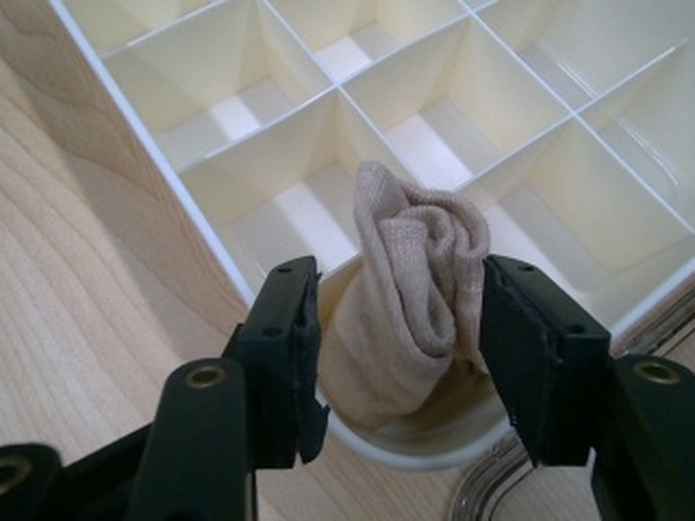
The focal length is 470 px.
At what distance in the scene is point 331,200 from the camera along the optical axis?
206mm

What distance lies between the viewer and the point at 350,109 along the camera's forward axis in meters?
0.169

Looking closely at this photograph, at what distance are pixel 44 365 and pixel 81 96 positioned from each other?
125 millimetres

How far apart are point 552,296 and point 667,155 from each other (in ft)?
0.597

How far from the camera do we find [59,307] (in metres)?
0.190

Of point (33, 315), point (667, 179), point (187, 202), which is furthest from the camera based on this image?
point (667, 179)

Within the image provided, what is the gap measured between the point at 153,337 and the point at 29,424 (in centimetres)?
5.2

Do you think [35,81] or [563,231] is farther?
[35,81]

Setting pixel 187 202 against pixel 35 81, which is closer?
pixel 187 202

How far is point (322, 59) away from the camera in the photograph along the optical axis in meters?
0.231

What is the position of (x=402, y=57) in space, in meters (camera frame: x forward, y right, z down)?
(0.184, 0.022, -0.080)

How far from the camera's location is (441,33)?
0.185m

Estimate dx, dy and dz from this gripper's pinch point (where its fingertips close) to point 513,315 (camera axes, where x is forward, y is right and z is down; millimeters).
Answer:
(-31, 17, 3)

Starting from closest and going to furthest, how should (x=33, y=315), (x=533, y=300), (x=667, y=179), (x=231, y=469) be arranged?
(x=231, y=469) → (x=533, y=300) → (x=33, y=315) → (x=667, y=179)

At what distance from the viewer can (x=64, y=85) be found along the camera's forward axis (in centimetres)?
22.7

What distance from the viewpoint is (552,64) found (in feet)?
0.767

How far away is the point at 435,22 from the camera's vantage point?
20.6 centimetres

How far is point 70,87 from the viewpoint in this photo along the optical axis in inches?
8.91

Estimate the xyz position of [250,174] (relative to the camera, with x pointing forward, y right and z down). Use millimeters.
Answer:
(183, -37, -33)

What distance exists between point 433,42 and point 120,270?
0.157 m

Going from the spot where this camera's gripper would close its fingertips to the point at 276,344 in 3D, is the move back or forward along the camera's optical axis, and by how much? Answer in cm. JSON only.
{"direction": "back", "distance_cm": 4.2}

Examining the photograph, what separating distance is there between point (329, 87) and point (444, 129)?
0.071m

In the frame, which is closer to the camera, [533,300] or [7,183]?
[533,300]

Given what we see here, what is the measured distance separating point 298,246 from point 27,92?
0.152 metres

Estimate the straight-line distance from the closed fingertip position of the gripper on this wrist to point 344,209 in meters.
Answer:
0.098

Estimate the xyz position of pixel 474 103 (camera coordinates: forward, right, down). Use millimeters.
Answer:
(210, 57, -71)

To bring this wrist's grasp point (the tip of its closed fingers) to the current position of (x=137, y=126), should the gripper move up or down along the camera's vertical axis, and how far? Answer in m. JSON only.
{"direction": "up", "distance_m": 0.043}
